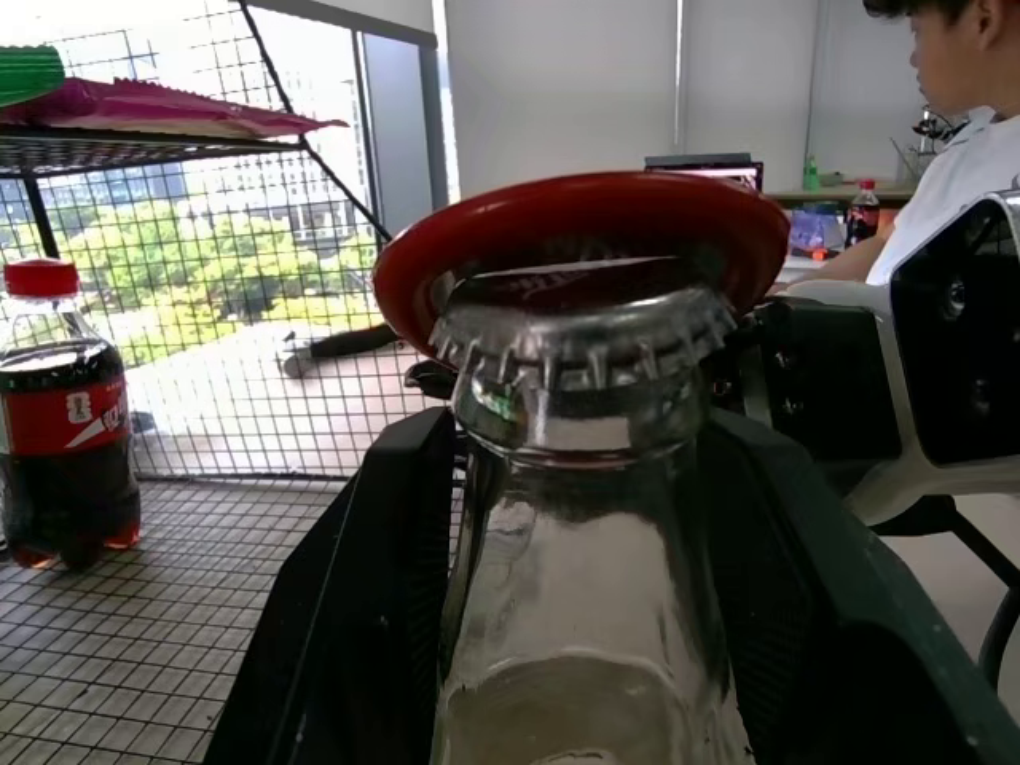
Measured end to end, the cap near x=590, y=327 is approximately 3.8 cm.
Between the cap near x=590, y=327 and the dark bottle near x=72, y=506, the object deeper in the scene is the dark bottle.
